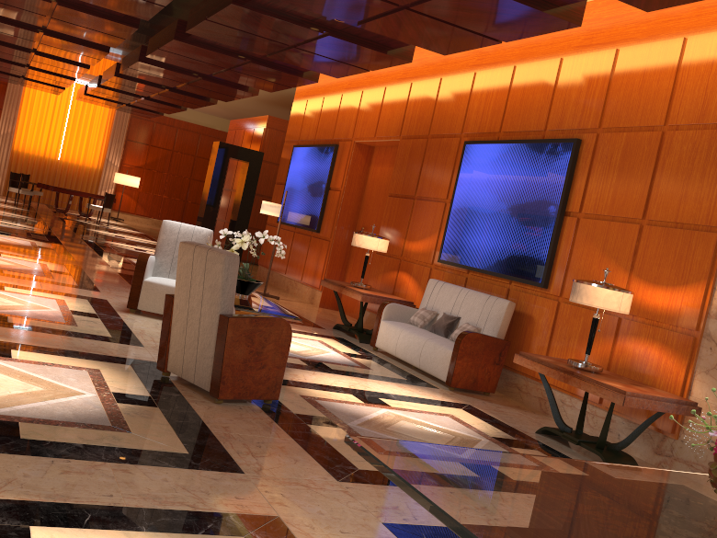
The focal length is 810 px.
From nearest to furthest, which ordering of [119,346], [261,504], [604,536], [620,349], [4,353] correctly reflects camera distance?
[604,536]
[261,504]
[4,353]
[119,346]
[620,349]

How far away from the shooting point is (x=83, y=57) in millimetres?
14411

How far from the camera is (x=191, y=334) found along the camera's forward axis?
5.34 metres

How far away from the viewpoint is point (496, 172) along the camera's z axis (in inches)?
349

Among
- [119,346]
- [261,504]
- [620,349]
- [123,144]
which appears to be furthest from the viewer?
[123,144]

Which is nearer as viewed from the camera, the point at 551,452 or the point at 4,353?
the point at 4,353

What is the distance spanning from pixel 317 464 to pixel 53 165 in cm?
2410

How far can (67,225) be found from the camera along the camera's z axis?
18416mm

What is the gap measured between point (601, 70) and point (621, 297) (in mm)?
2618

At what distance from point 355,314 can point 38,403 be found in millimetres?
8149

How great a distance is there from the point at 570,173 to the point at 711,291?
2.01 m

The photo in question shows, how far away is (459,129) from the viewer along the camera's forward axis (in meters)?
9.82

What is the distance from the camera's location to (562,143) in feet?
26.1

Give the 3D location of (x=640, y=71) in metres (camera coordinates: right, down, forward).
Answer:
(2.48, -1.74, 7.25)

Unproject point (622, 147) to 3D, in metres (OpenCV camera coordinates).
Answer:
(2.33, -1.07, 7.27)

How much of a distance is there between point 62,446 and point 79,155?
2427 centimetres

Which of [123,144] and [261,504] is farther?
[123,144]

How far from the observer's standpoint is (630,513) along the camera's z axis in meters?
1.96

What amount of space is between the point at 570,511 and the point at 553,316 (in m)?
5.99

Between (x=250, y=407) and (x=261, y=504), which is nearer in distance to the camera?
(x=261, y=504)

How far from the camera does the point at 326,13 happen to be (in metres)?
7.88

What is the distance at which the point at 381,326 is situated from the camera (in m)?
9.15

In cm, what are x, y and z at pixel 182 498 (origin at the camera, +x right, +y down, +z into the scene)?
(-74, 97, 343)
